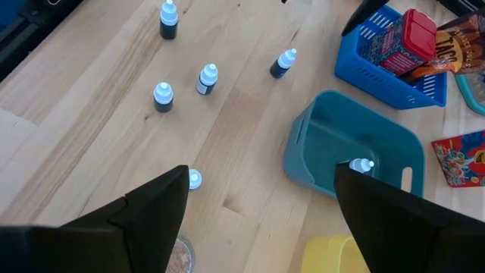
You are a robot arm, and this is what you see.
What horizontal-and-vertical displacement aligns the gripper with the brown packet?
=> right 26.9 centimeters, then up 3.6 centimeters
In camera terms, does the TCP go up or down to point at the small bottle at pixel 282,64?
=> up
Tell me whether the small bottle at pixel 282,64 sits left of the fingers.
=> no
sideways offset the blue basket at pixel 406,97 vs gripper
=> right 21.2 centimeters
